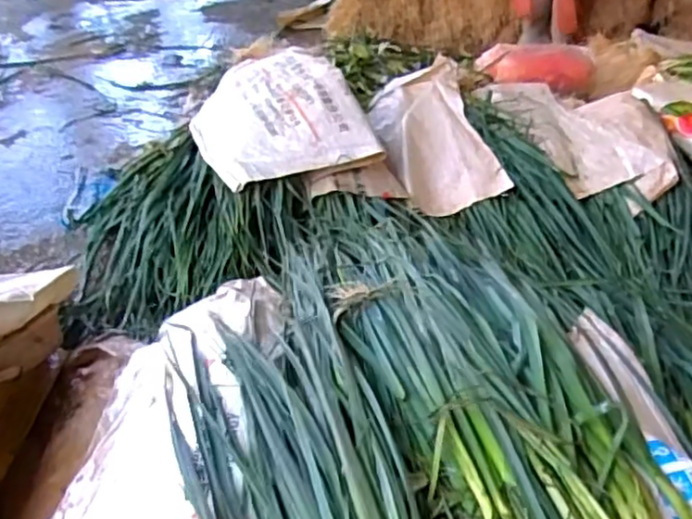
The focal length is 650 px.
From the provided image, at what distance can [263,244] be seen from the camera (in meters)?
1.164

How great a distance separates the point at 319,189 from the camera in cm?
124.2

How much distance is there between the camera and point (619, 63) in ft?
7.028

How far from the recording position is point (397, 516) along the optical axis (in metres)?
0.521

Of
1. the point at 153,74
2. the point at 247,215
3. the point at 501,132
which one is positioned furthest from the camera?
the point at 153,74

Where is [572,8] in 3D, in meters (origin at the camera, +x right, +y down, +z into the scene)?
(0.899, -0.993, 2.577)

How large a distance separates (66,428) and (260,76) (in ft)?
2.849

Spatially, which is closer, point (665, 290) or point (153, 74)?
point (665, 290)

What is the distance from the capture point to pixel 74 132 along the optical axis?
6.574 ft

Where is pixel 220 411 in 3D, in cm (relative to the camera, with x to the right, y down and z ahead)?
(-13.9, 16.7, 71.5)

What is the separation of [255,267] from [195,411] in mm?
448

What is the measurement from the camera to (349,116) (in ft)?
4.196

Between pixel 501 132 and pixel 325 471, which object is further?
pixel 501 132

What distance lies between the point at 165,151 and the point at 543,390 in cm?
120.5

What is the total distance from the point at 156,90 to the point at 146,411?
179.7 centimetres

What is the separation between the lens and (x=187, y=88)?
7.671 feet

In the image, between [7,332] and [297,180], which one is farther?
[297,180]

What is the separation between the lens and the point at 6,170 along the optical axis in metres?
1.790

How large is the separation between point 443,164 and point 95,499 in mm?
967

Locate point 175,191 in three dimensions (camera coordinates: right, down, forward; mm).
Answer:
(-341, -136, 1301)

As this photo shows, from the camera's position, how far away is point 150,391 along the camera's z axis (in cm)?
80.3

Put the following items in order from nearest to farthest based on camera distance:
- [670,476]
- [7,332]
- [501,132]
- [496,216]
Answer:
[670,476] → [7,332] → [496,216] → [501,132]

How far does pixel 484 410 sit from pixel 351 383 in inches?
5.51
